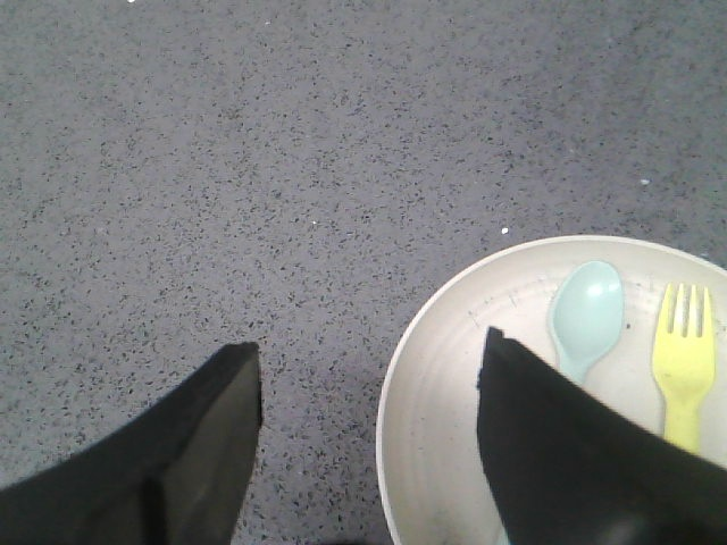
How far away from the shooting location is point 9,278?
35.4cm

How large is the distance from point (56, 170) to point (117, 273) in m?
0.109

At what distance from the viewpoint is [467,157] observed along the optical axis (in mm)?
351

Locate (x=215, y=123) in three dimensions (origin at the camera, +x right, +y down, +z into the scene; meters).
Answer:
(-0.106, -0.089, 0.399)

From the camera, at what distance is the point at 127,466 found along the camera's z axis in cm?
7.0

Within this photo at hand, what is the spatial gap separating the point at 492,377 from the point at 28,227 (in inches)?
14.32

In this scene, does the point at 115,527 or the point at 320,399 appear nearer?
the point at 115,527

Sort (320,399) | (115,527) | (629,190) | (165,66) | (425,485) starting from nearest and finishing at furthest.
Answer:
(115,527) < (425,485) < (320,399) < (629,190) < (165,66)

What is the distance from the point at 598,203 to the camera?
1.056 feet

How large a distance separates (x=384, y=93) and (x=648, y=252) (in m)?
0.201

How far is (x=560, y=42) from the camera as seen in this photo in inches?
15.31

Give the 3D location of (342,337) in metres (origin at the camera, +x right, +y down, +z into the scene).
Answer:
(-0.012, 0.049, 0.303)

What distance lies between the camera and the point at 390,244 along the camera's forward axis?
0.328m

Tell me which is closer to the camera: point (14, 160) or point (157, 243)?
point (157, 243)

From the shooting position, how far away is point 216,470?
0.089 meters

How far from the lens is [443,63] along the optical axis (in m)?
0.396

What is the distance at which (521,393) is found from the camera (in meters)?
0.098

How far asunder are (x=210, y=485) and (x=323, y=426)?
0.202 metres

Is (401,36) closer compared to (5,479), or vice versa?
(5,479)

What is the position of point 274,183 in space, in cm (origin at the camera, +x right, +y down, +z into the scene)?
(-5.9, -4.2, 36.3)

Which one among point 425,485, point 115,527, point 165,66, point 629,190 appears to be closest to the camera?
point 115,527

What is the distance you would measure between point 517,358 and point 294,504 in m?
0.198

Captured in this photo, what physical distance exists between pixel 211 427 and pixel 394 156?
290mm
